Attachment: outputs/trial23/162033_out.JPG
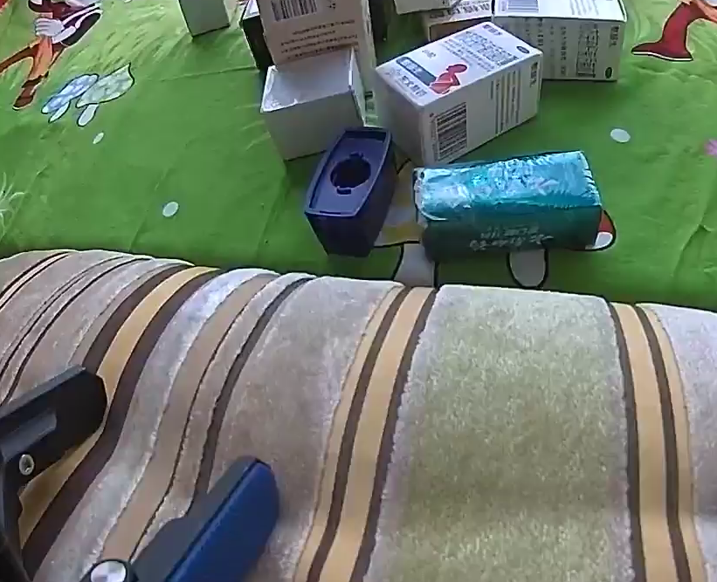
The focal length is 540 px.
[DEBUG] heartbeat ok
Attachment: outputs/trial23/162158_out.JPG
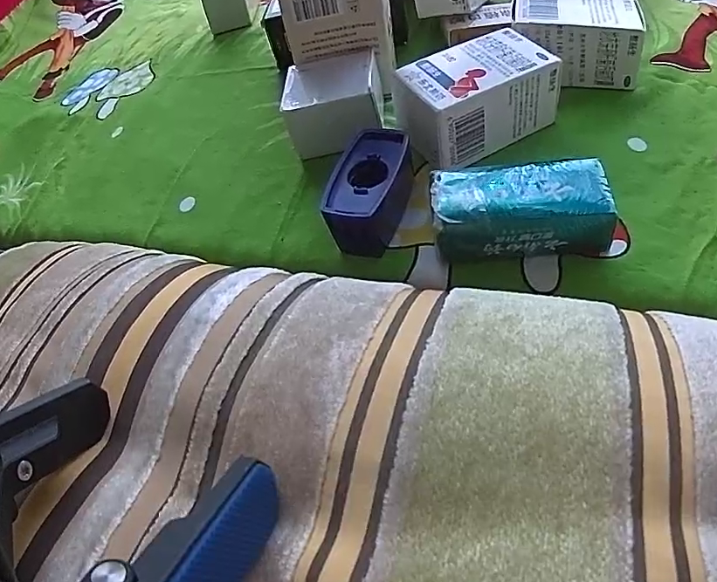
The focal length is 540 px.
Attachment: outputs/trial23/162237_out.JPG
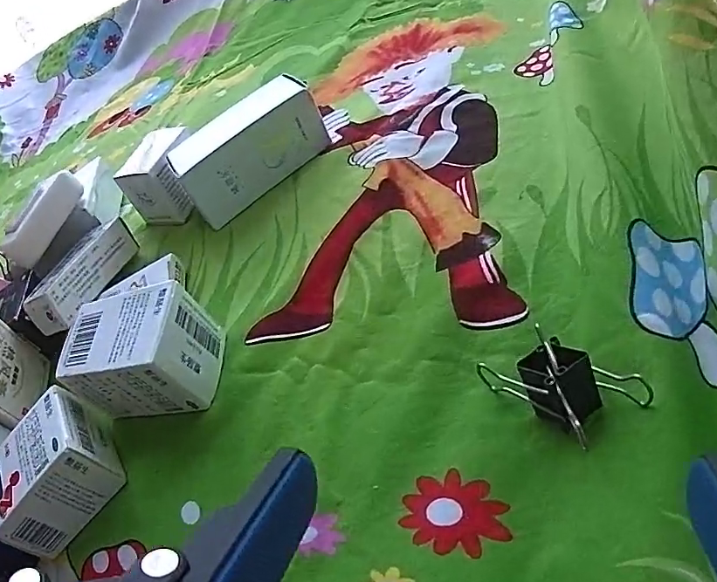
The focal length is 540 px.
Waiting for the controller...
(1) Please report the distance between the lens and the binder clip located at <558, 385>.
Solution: 14.9 cm.
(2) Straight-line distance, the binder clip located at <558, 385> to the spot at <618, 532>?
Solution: 4.8 cm.
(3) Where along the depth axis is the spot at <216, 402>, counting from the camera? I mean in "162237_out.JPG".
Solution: 22.2 cm.
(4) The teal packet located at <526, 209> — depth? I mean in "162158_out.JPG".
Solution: 18.7 cm.
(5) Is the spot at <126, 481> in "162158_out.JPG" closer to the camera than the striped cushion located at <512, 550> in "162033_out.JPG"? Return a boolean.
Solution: False
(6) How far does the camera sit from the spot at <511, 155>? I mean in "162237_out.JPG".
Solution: 24.3 cm.
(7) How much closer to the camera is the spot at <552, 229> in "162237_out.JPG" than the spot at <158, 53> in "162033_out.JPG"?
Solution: 16.1 cm.
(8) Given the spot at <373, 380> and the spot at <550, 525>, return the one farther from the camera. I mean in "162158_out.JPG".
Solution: The spot at <373, 380>.
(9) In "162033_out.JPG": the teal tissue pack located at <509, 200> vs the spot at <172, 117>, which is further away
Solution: The spot at <172, 117>.
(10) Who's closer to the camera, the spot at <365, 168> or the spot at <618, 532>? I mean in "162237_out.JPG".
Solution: The spot at <618, 532>.
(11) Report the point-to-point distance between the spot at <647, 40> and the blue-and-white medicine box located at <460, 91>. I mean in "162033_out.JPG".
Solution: 15.5 cm.
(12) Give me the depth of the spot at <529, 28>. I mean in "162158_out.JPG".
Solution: 23.6 cm.
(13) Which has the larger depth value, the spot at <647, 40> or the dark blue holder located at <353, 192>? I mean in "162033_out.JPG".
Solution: The spot at <647, 40>.
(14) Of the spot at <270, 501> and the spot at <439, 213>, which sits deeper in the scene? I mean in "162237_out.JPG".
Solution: The spot at <439, 213>.
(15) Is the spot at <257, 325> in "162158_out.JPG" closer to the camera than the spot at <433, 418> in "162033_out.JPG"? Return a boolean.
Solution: False
